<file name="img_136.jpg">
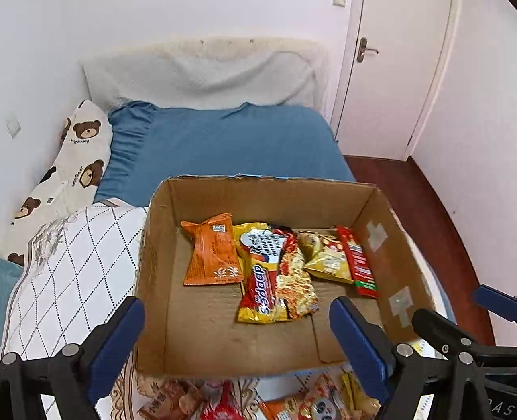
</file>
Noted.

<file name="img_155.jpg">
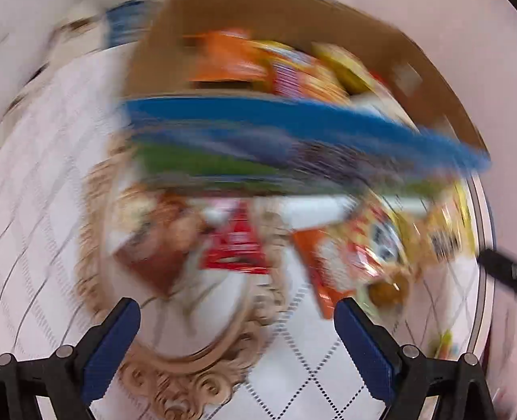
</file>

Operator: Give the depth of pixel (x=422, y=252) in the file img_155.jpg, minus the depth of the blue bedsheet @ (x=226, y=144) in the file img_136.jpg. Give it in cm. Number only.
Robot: -93
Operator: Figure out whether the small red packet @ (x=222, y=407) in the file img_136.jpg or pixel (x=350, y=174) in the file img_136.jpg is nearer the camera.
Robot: small red packet @ (x=222, y=407) in the file img_136.jpg
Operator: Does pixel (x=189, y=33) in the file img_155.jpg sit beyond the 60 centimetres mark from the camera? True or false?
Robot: false
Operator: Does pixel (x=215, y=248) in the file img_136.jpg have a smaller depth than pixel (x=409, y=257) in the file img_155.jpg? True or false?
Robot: false
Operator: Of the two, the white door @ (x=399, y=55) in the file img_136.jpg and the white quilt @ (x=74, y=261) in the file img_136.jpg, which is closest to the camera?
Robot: white quilt
